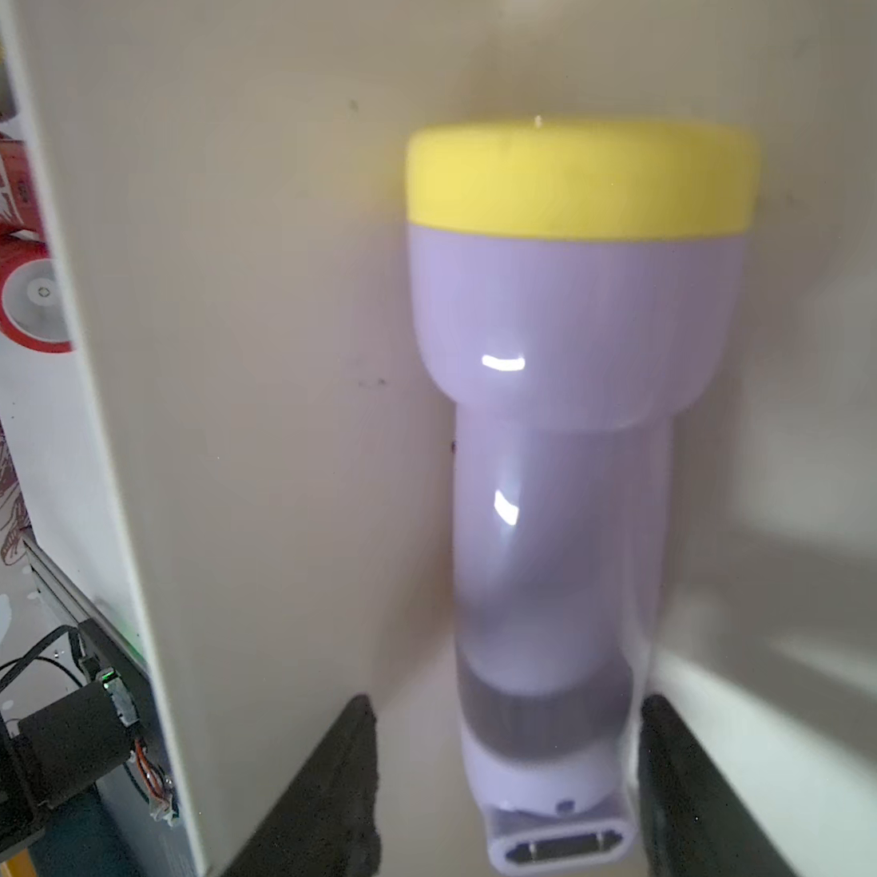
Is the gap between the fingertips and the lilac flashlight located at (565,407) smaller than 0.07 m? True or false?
true
